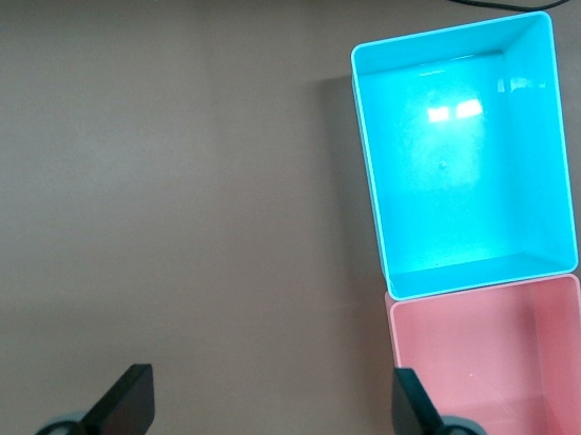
range to the blue bin at pixel [459, 153]	59 cm
the pink bin at pixel [491, 362] / the spot at pixel [371, 253] distance	25 cm
camera range to the pink bin at pixel [491, 362]	61 cm
the spot at pixel [303, 362] / the blue bin at pixel [459, 153] distance	39 cm
the spot at pixel [365, 379] z distance from camera	62 cm
straight-line distance the spot at pixel [115, 54] to the spot at pixel [52, 377]	51 cm
depth of the spot at pixel [115, 54]	61 cm
